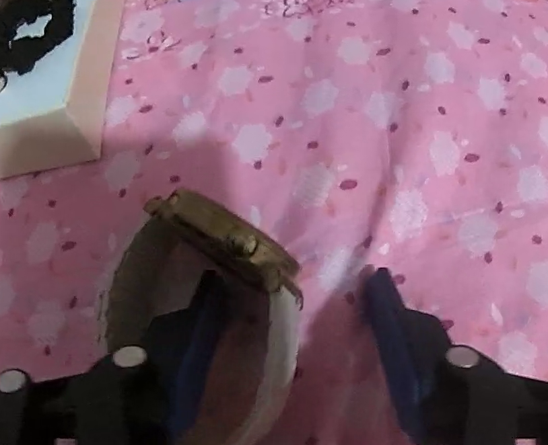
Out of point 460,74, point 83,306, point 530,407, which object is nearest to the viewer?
point 530,407

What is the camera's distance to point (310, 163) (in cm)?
14.4

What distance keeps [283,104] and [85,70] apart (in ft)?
0.263

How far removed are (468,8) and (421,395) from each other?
18.5 cm

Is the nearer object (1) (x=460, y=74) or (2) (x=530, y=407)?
(2) (x=530, y=407)

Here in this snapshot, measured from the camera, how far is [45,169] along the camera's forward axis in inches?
6.05

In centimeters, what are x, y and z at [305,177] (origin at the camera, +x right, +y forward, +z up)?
(1.1, 14.3, 1.6)

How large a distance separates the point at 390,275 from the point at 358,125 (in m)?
0.061

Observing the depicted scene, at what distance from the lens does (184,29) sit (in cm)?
18.4

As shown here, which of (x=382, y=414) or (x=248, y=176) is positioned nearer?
(x=382, y=414)

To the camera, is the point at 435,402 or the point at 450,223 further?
the point at 450,223

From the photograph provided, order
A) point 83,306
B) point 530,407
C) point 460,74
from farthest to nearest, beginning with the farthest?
point 460,74, point 83,306, point 530,407

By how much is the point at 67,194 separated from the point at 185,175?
49mm

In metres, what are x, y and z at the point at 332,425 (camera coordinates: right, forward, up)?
(0.016, 0.107, -0.058)

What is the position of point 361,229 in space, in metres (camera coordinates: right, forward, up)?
(0.028, 0.132, -0.003)

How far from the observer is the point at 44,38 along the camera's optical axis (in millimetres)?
180

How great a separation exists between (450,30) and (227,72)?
10.5cm

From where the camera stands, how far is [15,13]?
0.189m

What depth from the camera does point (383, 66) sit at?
159 mm

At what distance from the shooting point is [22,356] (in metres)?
0.122

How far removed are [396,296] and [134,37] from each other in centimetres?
17.2

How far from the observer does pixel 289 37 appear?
17.2 centimetres

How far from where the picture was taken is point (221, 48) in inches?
6.85
